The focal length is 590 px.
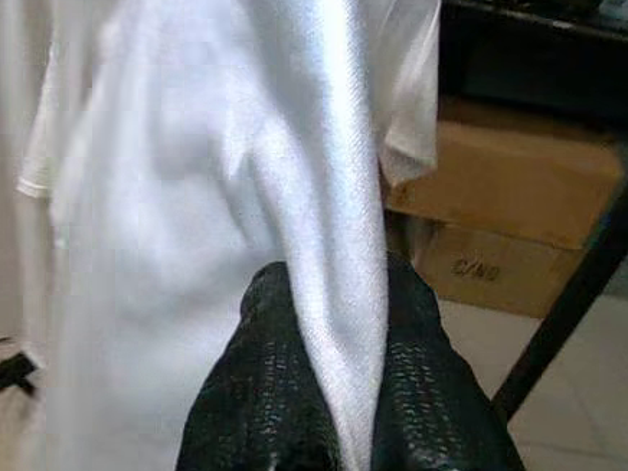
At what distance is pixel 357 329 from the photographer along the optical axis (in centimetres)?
6.6

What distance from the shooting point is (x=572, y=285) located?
0.468 m

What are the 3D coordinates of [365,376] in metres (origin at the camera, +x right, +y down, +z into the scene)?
(0.006, 0.016, 0.065)

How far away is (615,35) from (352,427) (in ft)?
3.743

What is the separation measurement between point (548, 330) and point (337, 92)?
0.471m

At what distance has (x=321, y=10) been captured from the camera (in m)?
0.080

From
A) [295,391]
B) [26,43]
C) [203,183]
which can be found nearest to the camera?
[295,391]

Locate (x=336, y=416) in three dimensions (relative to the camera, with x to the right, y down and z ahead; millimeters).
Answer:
(2, 20, 64)

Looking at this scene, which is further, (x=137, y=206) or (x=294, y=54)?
(x=137, y=206)

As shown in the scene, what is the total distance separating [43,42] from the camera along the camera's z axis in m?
0.562

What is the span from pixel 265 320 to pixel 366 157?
0.078ft

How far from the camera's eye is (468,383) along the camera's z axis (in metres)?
0.064

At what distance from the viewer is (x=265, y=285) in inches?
2.87

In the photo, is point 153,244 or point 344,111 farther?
point 153,244

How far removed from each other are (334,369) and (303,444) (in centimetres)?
1.0

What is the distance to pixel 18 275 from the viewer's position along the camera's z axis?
679mm

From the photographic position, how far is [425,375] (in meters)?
0.064

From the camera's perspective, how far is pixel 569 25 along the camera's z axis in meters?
0.998

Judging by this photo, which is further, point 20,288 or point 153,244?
point 20,288

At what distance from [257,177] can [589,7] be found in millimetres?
1118

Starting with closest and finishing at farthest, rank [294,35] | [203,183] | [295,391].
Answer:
[295,391], [294,35], [203,183]

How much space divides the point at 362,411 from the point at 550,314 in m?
0.472

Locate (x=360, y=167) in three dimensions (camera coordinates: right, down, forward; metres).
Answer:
(0.006, -0.008, 0.072)
